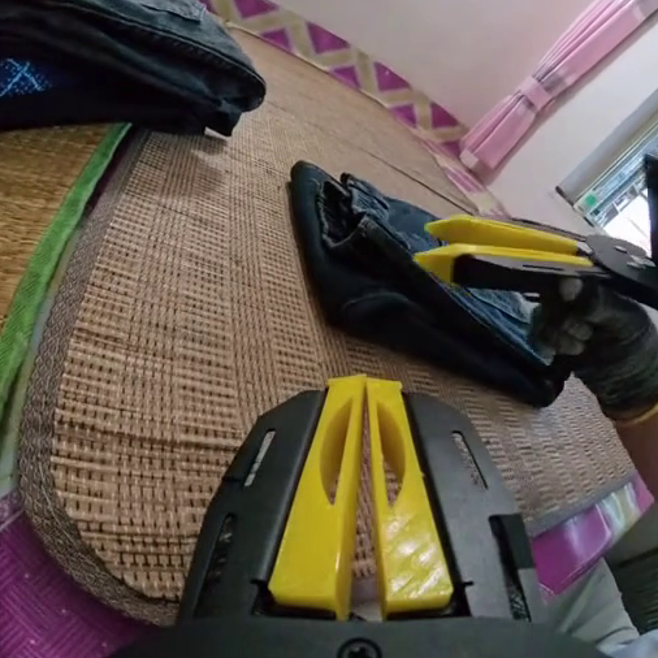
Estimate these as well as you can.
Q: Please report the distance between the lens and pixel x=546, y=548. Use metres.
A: 0.30 metres
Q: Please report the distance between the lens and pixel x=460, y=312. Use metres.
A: 0.36 metres
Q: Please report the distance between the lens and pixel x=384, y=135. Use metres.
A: 1.15 metres
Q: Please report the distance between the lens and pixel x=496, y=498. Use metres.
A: 0.07 metres
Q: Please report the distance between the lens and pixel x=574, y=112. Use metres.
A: 1.59 metres
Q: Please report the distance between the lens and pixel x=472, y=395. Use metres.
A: 0.39 metres
